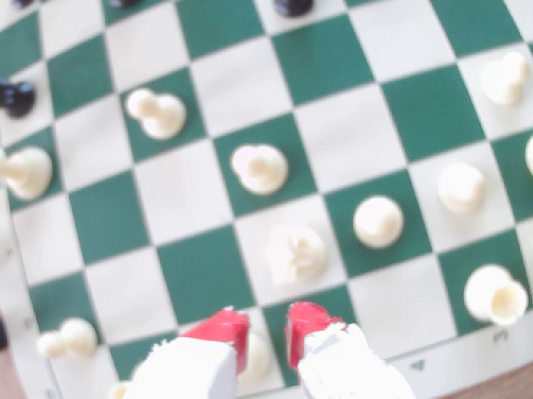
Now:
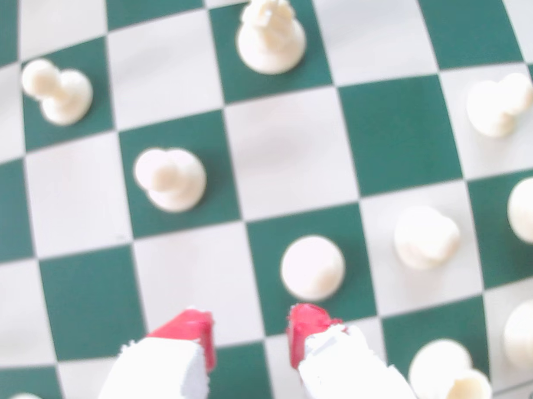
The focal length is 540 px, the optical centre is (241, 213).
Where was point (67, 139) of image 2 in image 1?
[169, 149]
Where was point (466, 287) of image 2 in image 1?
[501, 222]
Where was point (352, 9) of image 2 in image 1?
[380, 18]
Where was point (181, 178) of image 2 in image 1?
[268, 166]
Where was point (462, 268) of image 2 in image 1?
[496, 209]
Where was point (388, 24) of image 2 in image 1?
[410, 27]
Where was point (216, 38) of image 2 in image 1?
[279, 57]
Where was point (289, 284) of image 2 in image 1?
[361, 236]
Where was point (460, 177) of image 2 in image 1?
[484, 138]
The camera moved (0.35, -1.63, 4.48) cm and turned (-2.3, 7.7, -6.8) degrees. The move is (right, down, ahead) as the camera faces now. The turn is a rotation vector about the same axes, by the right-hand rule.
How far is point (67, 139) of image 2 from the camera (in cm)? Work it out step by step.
In image 1: (169, 149)
Lens distortion: too large to triangulate
Depth by eye ≈ 17.5 cm
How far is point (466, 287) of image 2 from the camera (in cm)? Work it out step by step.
In image 1: (501, 222)
Lens distortion: too large to triangulate
Depth by eye ≈ 15.9 cm
